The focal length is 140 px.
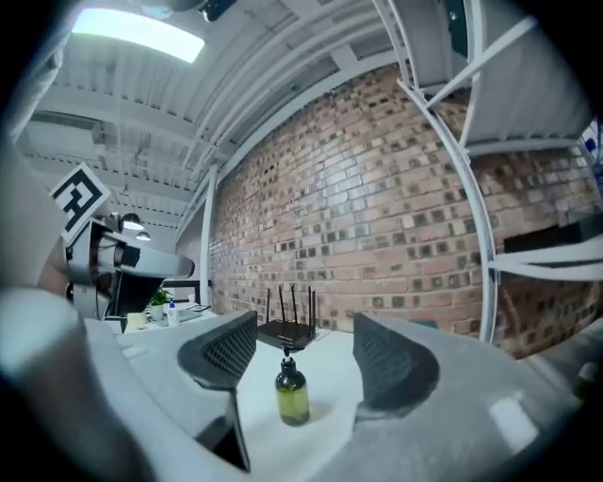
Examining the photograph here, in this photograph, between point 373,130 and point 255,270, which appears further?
point 255,270

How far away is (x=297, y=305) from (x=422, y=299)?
0.596 meters

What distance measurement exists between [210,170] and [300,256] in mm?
1877

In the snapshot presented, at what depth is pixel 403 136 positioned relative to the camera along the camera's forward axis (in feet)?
1.589

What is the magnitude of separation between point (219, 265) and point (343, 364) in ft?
5.095

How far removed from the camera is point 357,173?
621 mm

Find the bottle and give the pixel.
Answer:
[293,394]

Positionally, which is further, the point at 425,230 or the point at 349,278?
the point at 349,278

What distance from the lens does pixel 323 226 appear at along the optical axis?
711 millimetres

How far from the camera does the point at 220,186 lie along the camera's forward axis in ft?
5.950

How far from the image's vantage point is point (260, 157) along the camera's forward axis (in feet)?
3.926

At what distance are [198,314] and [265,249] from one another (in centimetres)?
66.4

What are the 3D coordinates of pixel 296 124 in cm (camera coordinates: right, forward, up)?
(-4.2, 95.0, 94.6)

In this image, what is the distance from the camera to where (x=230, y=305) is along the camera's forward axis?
1235mm

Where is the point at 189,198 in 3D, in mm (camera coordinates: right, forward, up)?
(-2602, 2745, 1039)

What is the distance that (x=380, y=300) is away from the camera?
1.651 ft

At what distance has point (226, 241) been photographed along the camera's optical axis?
1409 mm

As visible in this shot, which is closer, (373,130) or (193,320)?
(373,130)
